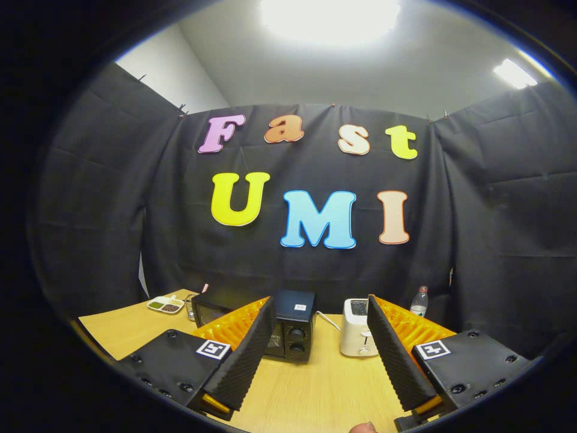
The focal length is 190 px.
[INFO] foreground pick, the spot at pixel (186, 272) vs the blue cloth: not in this picture
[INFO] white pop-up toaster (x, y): (357, 337)
